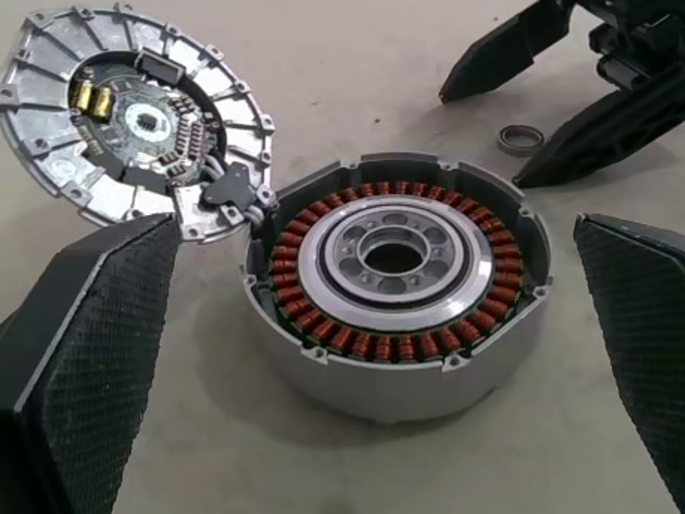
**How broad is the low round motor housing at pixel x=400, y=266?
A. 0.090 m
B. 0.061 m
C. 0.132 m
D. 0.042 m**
A

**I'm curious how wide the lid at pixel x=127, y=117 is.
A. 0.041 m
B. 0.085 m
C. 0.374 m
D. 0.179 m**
B

